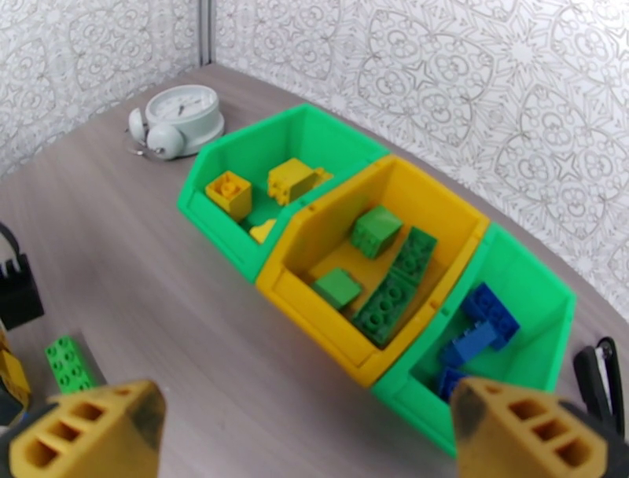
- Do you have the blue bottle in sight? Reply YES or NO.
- NO.
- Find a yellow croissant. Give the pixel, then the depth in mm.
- I can't find the yellow croissant in this picture.
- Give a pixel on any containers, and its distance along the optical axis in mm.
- 314,307, 238 mm
